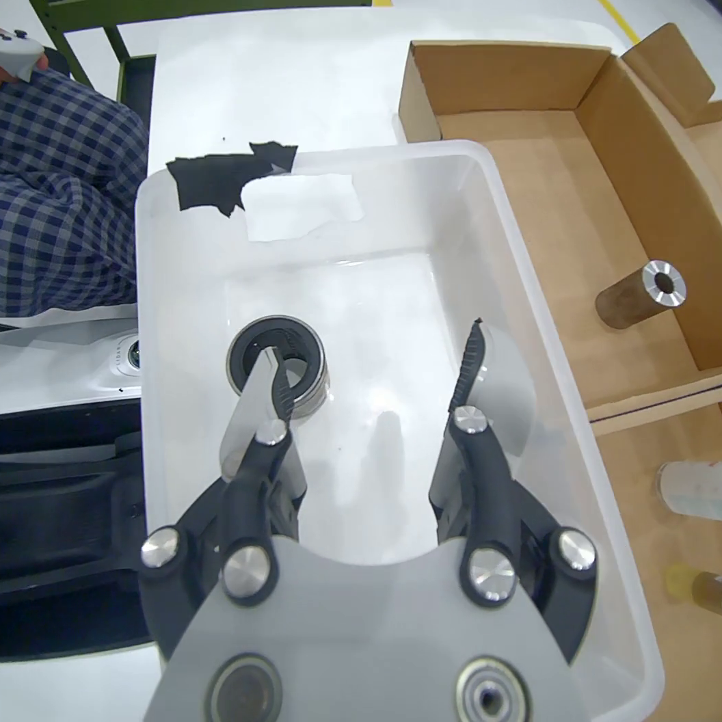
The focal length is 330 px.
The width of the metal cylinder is 3.6 centimetres.
